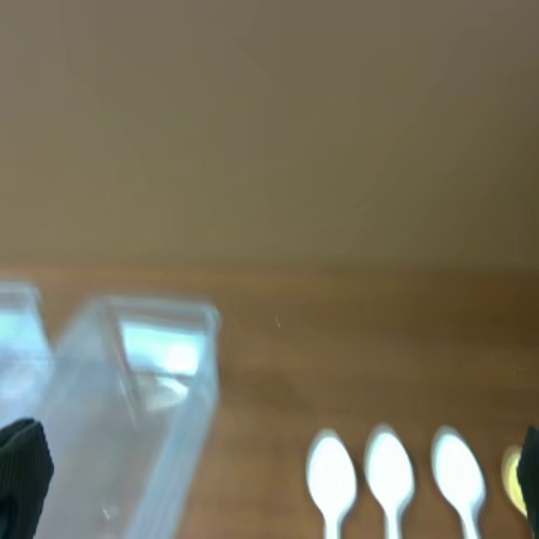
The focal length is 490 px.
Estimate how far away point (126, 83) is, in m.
0.531
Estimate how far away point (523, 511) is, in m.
0.386
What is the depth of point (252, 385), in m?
0.501
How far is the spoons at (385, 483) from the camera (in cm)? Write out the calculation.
Physical size ≈ 4.0 cm
Opposite edges: (370, 488), (414, 474)
Size in the image = √((414 - 370)² + (488 - 474)²) = 46 px
Depth = focal length × physical size / size in the image = 490 × 4.0 / 46 = 42.6 cm
